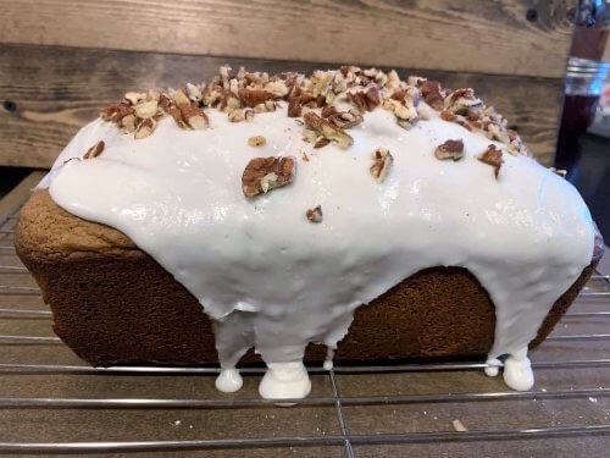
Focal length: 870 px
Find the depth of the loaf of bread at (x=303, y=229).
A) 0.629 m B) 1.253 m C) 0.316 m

C) 0.316 m

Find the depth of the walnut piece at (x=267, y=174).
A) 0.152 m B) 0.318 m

B) 0.318 m

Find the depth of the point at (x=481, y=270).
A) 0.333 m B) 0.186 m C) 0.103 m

A) 0.333 m

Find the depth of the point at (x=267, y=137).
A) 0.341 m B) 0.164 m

A) 0.341 m

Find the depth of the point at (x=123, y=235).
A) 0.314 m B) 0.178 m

A) 0.314 m

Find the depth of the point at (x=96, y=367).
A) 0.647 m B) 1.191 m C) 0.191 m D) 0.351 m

D) 0.351 m

